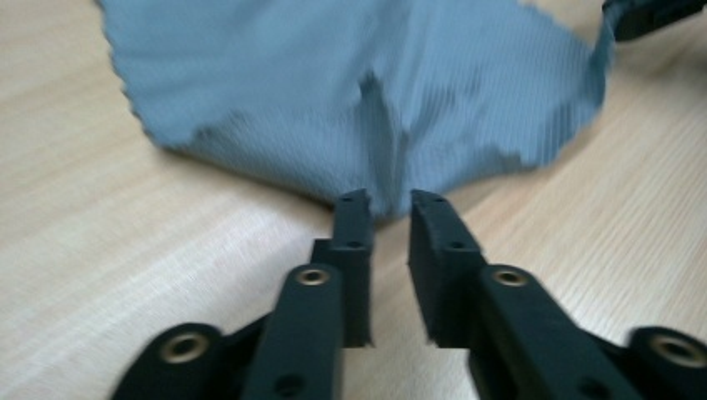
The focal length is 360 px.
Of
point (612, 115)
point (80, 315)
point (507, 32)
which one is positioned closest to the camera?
point (80, 315)

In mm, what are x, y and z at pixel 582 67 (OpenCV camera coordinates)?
(127, -74, 199)

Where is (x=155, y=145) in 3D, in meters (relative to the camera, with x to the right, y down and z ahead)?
(-0.079, -0.022, 0.144)

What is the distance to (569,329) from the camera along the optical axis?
0.055 m

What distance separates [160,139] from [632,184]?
0.207 metres

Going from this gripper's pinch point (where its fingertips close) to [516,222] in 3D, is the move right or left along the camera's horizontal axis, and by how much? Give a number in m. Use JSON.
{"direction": "right", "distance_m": 0.056}

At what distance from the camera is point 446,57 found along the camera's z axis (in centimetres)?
19.2

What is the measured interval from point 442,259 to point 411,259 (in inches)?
0.98

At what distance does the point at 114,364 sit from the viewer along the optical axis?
4.09 inches

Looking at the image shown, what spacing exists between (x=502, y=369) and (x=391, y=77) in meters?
0.147

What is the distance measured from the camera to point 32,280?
0.370 ft

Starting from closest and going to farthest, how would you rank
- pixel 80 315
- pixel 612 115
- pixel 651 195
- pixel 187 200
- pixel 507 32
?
pixel 80 315
pixel 187 200
pixel 651 195
pixel 612 115
pixel 507 32

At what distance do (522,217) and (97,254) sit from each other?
0.516 ft

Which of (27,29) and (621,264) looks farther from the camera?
(27,29)

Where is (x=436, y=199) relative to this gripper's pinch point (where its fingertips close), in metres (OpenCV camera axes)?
(0.012, -0.008, -0.017)

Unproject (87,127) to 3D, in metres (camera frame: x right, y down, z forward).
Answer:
(-0.107, -0.029, 0.144)

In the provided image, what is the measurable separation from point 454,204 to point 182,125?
0.375ft

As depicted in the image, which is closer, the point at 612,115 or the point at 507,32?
the point at 612,115

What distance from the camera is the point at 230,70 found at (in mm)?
169

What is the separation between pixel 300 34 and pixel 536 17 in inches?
5.69

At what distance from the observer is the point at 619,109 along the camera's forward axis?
192 millimetres

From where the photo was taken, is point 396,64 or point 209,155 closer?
point 209,155

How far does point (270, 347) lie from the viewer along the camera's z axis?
0.053m

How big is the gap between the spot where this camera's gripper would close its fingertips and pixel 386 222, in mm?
15

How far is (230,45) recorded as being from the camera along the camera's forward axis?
17.7cm

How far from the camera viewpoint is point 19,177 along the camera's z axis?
0.130m

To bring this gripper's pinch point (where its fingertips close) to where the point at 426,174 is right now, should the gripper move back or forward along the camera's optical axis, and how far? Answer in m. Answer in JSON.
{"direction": "forward", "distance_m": 0.028}
